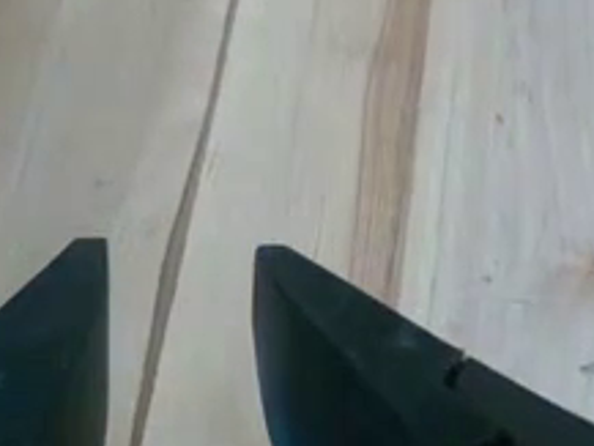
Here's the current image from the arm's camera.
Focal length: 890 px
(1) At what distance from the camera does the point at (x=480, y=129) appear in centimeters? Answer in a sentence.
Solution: That's 19.4 centimetres.
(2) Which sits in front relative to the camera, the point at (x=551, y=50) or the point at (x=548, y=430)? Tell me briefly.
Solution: Going with the point at (x=548, y=430).
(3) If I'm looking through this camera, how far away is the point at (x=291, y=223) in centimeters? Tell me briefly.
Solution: 18.7 centimetres or so.
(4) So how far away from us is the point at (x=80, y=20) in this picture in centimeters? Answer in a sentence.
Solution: The point at (x=80, y=20) sits about 20.7 centimetres away.
